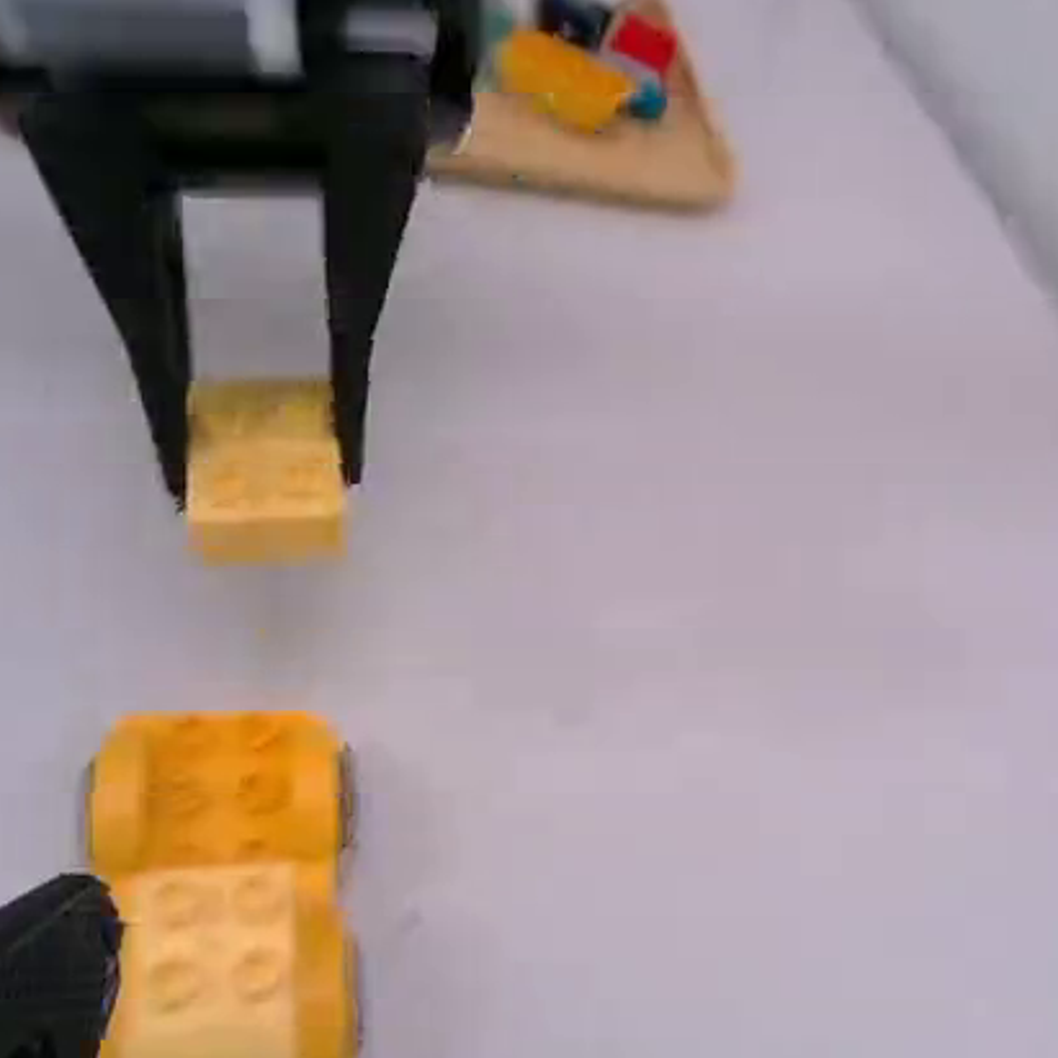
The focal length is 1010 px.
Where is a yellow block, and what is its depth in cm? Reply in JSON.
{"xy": [570, 81], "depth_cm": 48.8}
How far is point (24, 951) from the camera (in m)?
0.080
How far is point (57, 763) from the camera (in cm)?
25.7
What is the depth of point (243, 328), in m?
0.364
